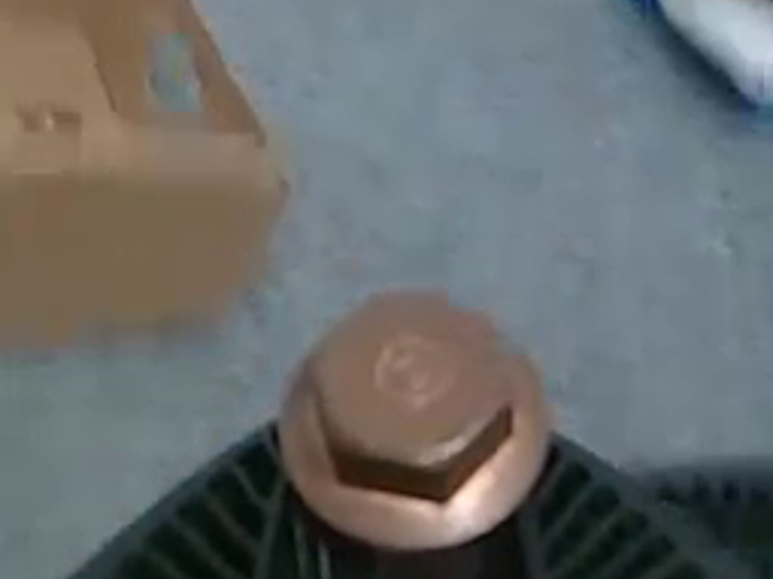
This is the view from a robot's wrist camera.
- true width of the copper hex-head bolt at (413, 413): 21 mm.
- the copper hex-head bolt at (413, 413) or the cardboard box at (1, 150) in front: The copper hex-head bolt.
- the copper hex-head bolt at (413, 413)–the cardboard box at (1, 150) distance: 227 mm.
